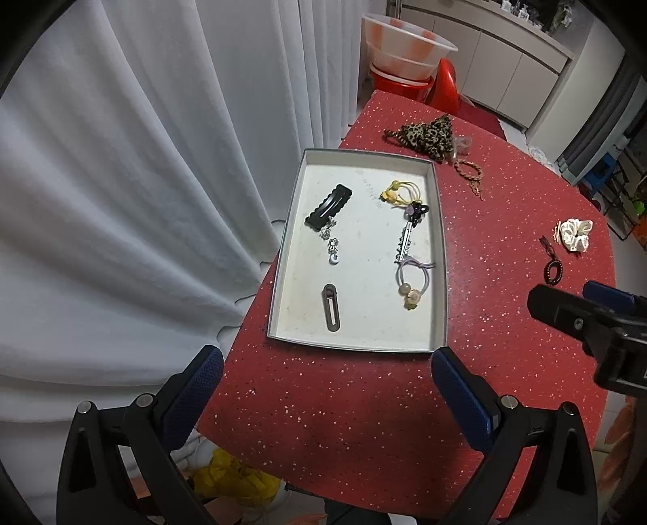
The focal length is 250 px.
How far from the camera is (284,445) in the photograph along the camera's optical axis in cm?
26.1

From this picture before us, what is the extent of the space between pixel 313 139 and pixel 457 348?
28.77 inches

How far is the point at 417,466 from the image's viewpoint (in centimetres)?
24.3

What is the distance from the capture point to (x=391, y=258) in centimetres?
33.0

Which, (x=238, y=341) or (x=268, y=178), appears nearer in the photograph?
(x=238, y=341)

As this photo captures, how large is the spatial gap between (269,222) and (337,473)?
64.0 centimetres

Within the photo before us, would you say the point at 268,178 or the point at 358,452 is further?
the point at 268,178

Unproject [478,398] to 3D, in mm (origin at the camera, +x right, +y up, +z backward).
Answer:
(54, -43, -68)

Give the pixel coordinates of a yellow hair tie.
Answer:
(400, 191)

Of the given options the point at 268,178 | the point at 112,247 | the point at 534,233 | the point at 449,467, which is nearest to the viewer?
the point at 449,467

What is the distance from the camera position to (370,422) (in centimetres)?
26.9

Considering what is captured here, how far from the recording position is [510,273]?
1.047 ft

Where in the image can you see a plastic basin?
(404, 45)

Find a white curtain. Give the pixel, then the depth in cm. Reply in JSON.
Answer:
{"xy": [142, 182], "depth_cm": 28.3}

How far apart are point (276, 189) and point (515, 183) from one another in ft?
2.158

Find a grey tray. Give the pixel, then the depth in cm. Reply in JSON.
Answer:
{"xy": [441, 259], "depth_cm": 30.4}

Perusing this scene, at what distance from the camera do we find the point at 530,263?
323mm

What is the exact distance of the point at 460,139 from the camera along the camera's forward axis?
1.253ft

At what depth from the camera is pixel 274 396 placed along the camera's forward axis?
28.3 centimetres

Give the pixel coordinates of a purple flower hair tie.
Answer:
(411,283)

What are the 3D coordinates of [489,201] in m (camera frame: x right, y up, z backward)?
(0.290, 0.133, -0.362)

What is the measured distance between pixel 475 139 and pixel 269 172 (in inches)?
21.29

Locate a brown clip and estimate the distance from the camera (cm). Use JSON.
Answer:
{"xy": [330, 309], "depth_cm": 31.1}
